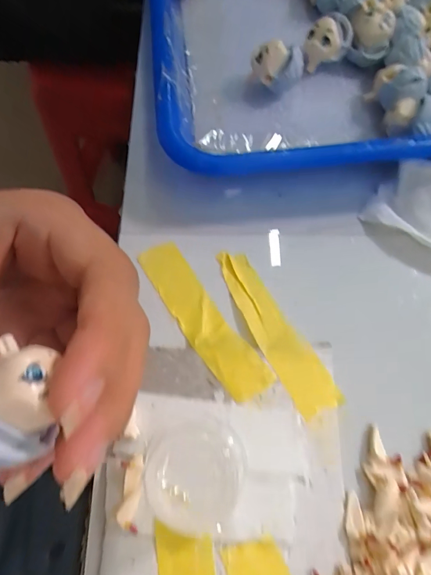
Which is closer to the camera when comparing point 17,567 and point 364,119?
point 364,119

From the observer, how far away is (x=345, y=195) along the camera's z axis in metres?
0.188

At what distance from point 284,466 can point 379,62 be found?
8.95 inches

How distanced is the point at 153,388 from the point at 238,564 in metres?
0.070

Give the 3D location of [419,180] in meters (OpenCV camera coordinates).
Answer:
(0.104, -0.054, 0.181)

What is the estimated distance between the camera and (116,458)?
14.0cm

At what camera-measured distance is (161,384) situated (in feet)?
0.491

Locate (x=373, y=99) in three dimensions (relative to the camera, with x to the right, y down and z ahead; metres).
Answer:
(0.090, -0.107, 0.203)

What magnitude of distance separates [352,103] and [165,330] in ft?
0.553

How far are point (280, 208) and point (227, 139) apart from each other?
0.048 metres

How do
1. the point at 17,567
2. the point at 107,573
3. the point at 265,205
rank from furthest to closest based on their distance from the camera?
the point at 17,567
the point at 265,205
the point at 107,573

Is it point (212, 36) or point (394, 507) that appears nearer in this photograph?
point (394, 507)

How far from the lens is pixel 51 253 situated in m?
0.110

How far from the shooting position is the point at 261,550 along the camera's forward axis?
0.419 ft

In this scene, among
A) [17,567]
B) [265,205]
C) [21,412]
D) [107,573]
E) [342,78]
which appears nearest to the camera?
[21,412]

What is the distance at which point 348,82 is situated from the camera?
21.3cm

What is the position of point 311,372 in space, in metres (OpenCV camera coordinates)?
(0.041, 0.036, 0.151)

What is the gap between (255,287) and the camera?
0.169 m

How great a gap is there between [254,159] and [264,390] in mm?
105

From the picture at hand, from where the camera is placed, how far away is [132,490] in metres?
0.131

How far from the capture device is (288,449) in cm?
14.2

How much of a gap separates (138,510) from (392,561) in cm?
9.0

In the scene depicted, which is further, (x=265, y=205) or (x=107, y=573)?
(x=265, y=205)
